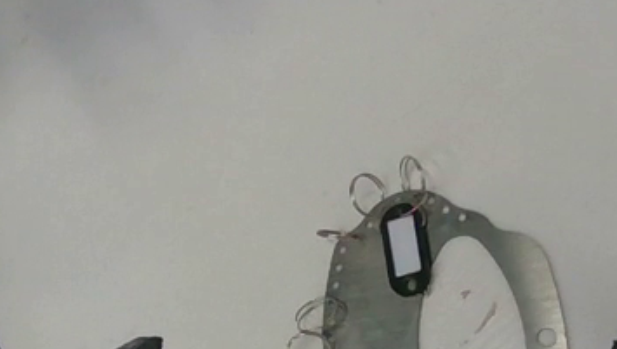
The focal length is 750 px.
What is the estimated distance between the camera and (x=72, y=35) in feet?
1.809

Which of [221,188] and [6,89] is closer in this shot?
[221,188]

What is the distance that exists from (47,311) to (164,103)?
0.477ft

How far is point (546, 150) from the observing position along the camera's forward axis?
36.8 cm

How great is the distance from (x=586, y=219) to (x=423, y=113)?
0.107 meters

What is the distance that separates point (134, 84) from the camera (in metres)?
0.507

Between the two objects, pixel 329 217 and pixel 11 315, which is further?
pixel 11 315

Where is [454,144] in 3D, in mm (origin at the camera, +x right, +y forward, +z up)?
(77, 391, 15)

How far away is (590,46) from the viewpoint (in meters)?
0.381

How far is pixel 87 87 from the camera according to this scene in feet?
1.719

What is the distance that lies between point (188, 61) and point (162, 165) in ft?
0.235

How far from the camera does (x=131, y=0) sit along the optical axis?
0.540 metres

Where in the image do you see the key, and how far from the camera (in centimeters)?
[405, 252], 37.5 centimeters

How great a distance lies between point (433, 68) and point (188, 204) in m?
0.161

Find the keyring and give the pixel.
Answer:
(532, 309)

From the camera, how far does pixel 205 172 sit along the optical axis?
1.487 ft

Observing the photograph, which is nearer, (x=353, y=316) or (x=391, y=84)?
(x=353, y=316)

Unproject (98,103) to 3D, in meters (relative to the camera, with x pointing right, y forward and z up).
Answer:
(-0.135, 0.514, 0.044)

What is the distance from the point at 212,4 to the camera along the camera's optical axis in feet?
1.661
